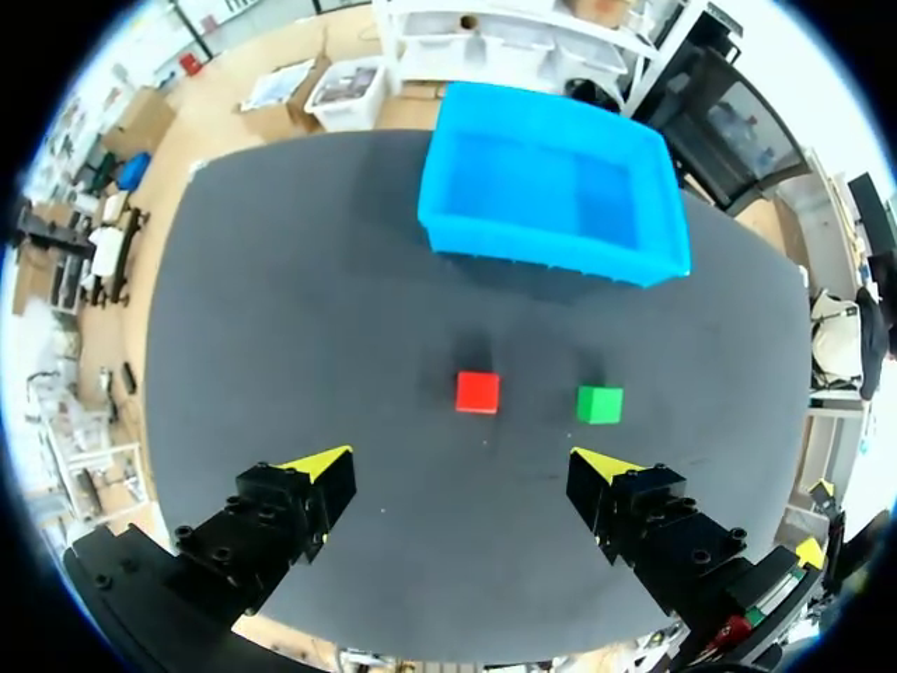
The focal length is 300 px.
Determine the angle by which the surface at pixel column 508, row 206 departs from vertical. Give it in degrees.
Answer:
90
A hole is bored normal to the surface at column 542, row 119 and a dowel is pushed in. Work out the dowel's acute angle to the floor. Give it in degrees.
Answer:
3
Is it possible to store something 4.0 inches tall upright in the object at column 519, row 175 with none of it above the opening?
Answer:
No.
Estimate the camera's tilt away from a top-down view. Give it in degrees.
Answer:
5
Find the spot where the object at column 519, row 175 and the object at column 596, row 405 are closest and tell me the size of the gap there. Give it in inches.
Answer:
3.8
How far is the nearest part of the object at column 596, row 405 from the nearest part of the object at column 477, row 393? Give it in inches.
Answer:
3.1
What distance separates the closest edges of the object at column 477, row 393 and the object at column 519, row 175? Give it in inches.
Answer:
3.7
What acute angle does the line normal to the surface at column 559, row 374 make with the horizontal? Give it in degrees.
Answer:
90
